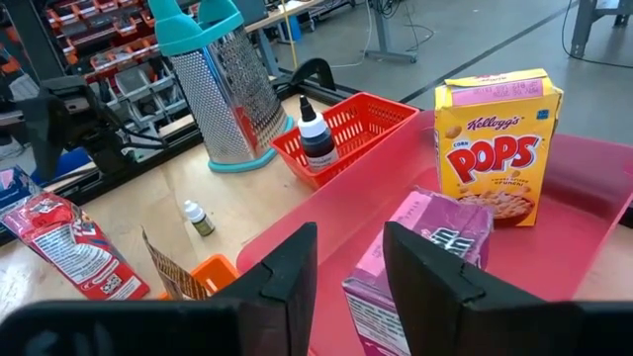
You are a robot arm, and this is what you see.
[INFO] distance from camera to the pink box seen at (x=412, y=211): 0.157 metres
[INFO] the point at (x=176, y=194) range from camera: 0.476 metres
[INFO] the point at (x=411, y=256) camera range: 0.080 metres
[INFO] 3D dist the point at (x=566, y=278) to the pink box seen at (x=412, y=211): 0.168 metres
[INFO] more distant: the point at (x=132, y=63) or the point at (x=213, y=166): the point at (x=132, y=63)
